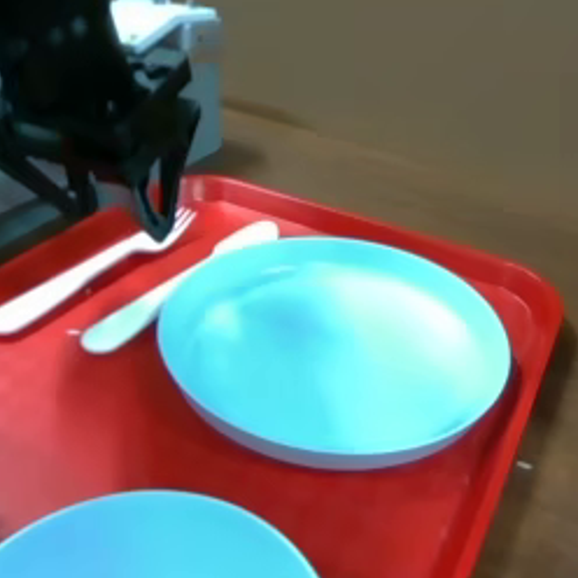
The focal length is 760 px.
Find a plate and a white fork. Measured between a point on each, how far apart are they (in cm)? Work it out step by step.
Plate: pixel (332, 343), depth ≈ 41.5 cm
White fork: pixel (10, 320), depth ≈ 40.4 cm
Difference across the image ≈ 17.3 cm
Depth difference = 41.5 - 40.4 = 1.1 cm
Straight-line distance = √(difference across the image² + depth difference²) = √(17.3² + 1.1²) = 17.3 cm
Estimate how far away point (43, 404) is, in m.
0.357
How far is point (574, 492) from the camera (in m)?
0.342
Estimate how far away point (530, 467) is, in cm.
35.5
